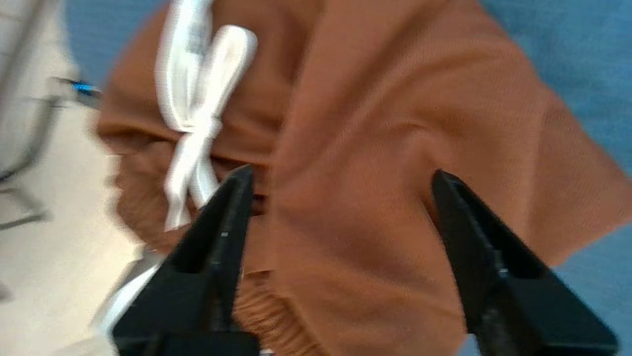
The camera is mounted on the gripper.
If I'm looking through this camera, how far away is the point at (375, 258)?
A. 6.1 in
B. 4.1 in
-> A
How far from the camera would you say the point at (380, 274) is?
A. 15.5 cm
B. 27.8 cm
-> A
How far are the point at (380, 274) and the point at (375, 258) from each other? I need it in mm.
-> 8 mm
